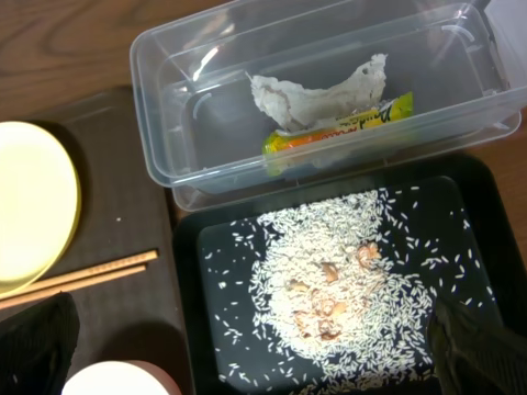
> Is the black tray at (455, 181) sitting left or right of the fingertips?
Right.
> How deep is the black tray at (455, 181) relative to the fingertips, in the gripper's pointing direction?
22.3 cm.
